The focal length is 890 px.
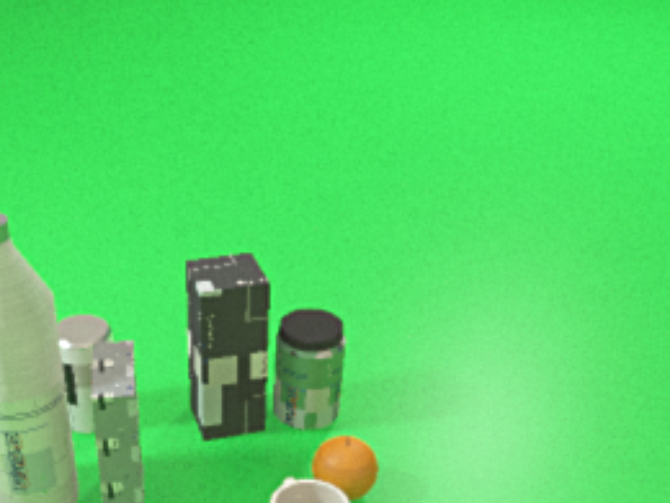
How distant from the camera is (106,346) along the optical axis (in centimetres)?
82.2

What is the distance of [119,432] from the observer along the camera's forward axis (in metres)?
0.773

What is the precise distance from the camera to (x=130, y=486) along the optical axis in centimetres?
80.5

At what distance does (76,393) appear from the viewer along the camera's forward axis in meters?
0.929

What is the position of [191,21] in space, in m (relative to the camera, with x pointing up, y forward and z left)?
(0.623, 2.554, 0.402)

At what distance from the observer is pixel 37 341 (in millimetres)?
748

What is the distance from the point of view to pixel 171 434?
38.22 inches

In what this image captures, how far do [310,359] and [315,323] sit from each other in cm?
4.5

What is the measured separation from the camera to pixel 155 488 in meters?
0.890

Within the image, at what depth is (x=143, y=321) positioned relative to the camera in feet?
3.865

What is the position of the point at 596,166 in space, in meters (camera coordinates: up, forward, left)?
(0.148, 1.755, -0.477)

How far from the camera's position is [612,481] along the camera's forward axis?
96.0 centimetres

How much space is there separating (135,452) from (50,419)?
85 mm

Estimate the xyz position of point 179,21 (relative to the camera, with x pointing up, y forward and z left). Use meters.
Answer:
(0.623, 2.549, 0.437)
